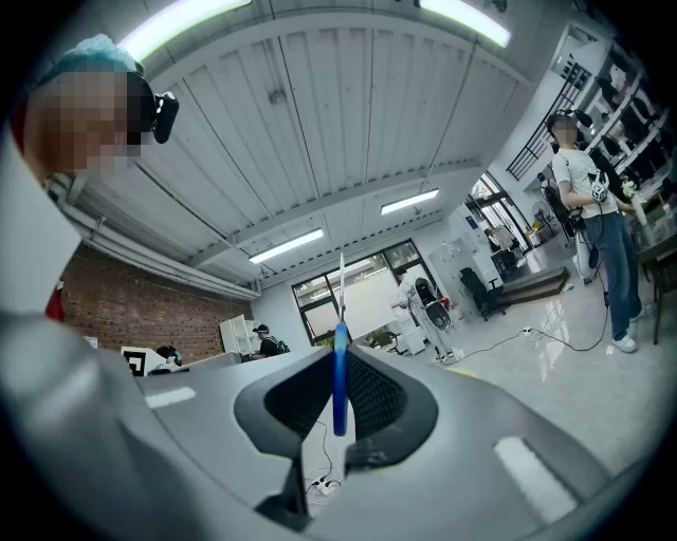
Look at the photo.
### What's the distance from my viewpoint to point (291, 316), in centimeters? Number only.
360.8

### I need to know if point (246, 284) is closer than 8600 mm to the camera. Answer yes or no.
yes

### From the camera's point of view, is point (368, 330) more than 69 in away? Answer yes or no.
yes

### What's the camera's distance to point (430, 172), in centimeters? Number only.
210.0

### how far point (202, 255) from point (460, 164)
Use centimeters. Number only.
468.3

